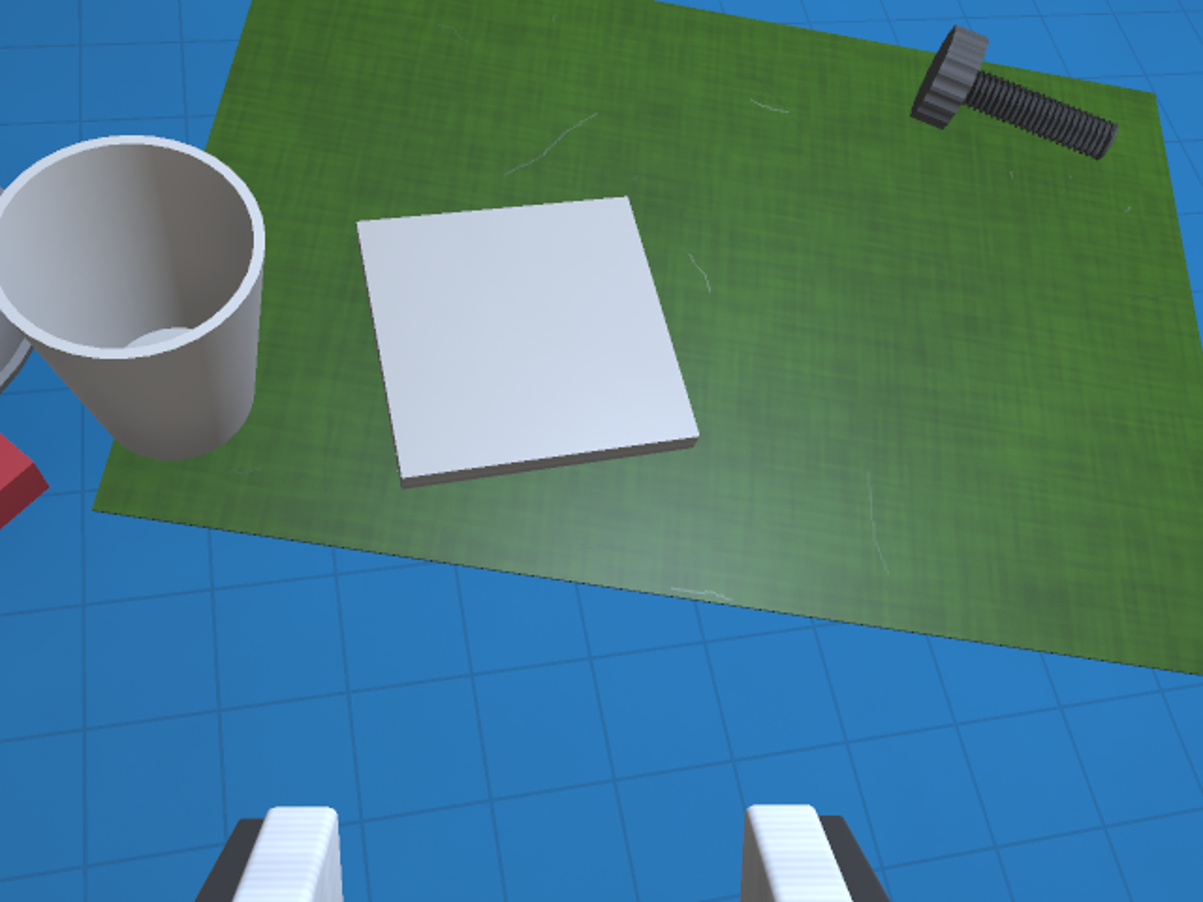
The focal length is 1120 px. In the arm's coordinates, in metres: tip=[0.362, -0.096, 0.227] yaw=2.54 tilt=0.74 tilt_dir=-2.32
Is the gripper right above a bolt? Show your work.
Bolt: pixel (1002, 98)
Where the gripper would land if it went straight down: below the image
Gap right in the image ≈ 0.216 m
Gap up in the image ≈ 0.312 m
Image right, in the arm's axes = (cos(yaw), sin(yaw)) = (cos(2.54), sin(2.54)) = (-0.824, 0.566)
Image up, in the arm's axes = (-sin(yaw), cos(yaw)) = (-0.566, -0.824)
Move = gap right · image right + gap up · image up = 0.216 · (-0.824, 0.566) + 0.312 · (-0.566, -0.824) = (-0.355, -0.135) m
New position = tip + move = (0.362, -0.096) + (-0.355, -0.135) = (0.007, -0.231) m
Distance to move = √((-0.355)² + (-0.135)²) = 0.380 m
Lined up (within 0.02 m)? 0.380 ≥ 0.02, so no
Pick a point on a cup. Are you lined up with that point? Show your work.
Cup: pixel (136, 282)
Where the gripper would land if it went straight down: below the image
Gap right in the image ≈ -0.102 m
Gap up in the image ≈ 0.194 m
Image right, in the arm's axes = (cos(yaw), sin(yaw)) = (cos(2.54), sin(2.54)) = (-0.824, 0.566)
Image up, in the arm's axes = (-sin(yaw), cos(yaw)) = (-0.566, -0.824)
Move = gap right · image right + gap up · image up = -0.102 · (-0.824, 0.566) + 0.194 · (-0.566, -0.824) = (-0.026, -0.218) m
New position = tip + move = (0.362, -0.096) + (-0.026, -0.218) = (0.336, -0.314) m
Distance to move = √((-0.026)² + (-0.218)²) = 0.220 m
Lined up (within 0.02 m)? 0.220 ≥ 0.02, so no
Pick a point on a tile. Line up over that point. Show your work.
Tile: pixel (521, 341)
Where the gripper would land if it went straight down: below the image
Gap right in the image ≈ 0.023 m
Gap up in the image ≈ 0.193 m
Image right, in the arm's axes = (cos(yaw), sin(yaw)) = (cos(2.54), sin(2.54)) = (-0.824, 0.566)
Image up, in the arm's axes = (-sin(yaw), cos(yaw)) = (-0.566, -0.824)
Move = gap right · image right + gap up · image up = 0.023 · (-0.824, 0.566) + 0.193 · (-0.566, -0.824) = (-0.128, -0.146) m
New position = tip + move = (0.362, -0.096) + (-0.128, -0.146) = (0.234, -0.242) m
Distance to move = √((-0.128)² + (-0.146)²) = 0.194 m
Lined up to begin with (within 0.02 m)? 0.194 ≥ 0.02, so no
